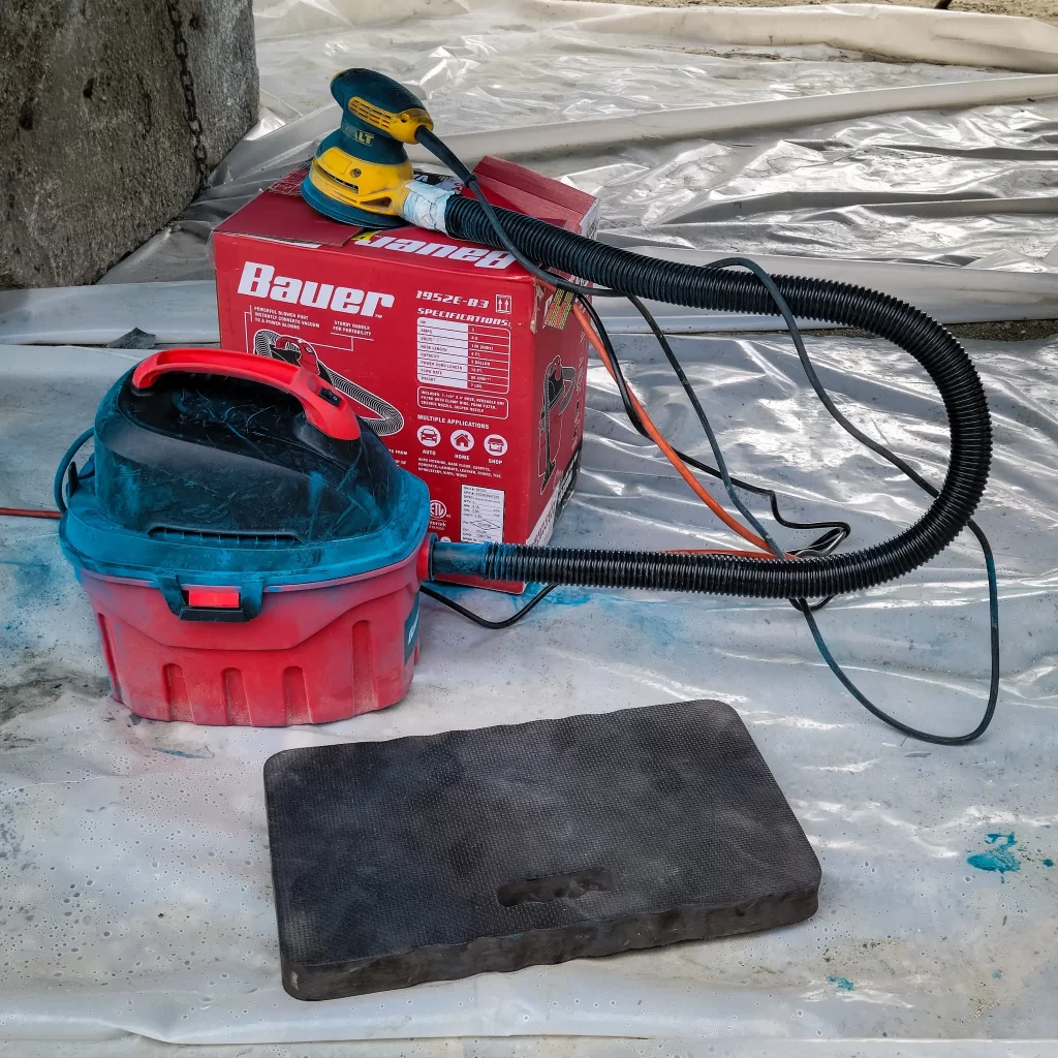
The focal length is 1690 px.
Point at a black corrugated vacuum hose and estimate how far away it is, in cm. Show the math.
Location: (747, 302)
Edge pixels: (450, 234), (979, 496)
Size in the image = √((979 − 450)² + (496 − 234)²) = 590 px
True size ≈ 55.3 cm
Distance from the camera = focal length × true size / size in the image = 1690 × 55.3 / 590 = 158.4 cm
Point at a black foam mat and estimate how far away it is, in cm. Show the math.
Location: (527, 848)
Edge pixels: (273, 874), (794, 819)
Size in the image = √((794 − 273)² + (874 − 819)²) = 524 px
True size ≈ 44.8 cm
Distance from the camera = focal length × true size / size in the image = 1690 × 44.8 / 524 = 144.5 cm
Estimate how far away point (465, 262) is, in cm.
163.0
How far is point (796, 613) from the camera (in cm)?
176.6
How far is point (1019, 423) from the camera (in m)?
2.134
